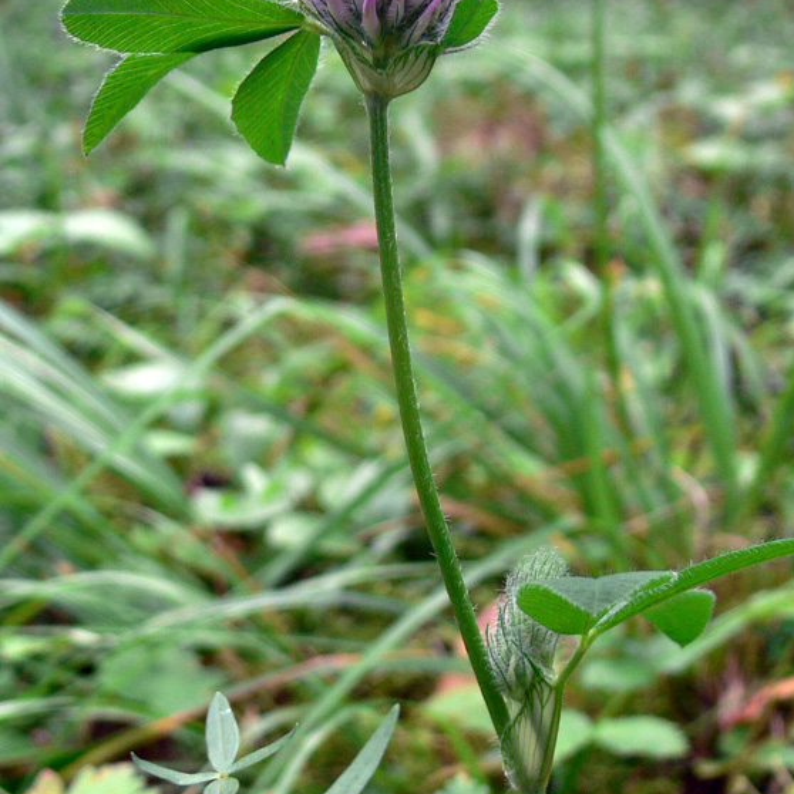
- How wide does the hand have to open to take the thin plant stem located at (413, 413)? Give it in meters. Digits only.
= 0.002
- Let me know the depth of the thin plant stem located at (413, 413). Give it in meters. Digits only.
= 0.138
